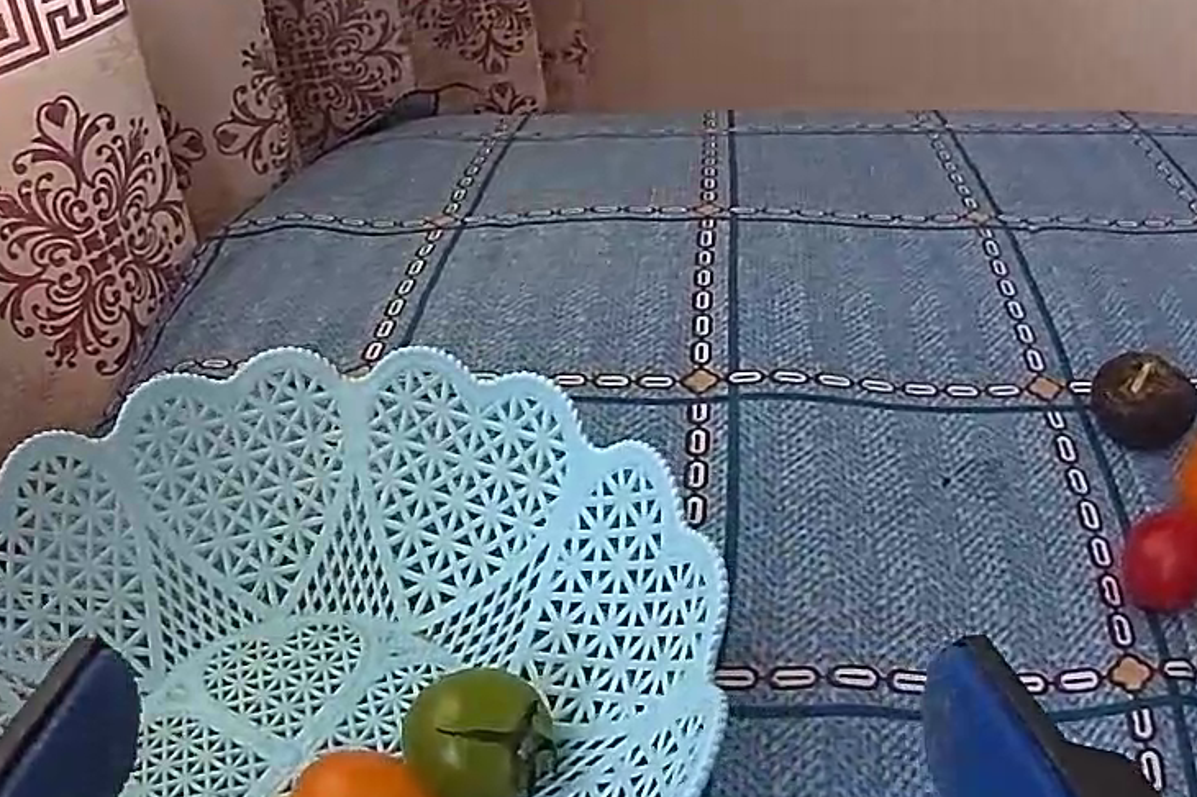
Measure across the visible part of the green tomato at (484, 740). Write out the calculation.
Physical span ≈ 3.3 cm
Edges: (427, 683), (532, 788)
Span in pixels = √((532 - 427)² + (788 - 683)²) = 148 px
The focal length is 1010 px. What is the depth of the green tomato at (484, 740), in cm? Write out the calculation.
Depth = focal length · physical span / span in pixels = 1010 · 3.3 / 148 = 22.5 cm
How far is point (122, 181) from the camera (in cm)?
44.4
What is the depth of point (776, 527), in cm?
29.4
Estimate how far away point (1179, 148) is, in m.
0.479
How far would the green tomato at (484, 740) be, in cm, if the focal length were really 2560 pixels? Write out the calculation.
Depth = focal length · physical span / span in pixels = 2560 · 3.3 / 148 = 57.1 cm
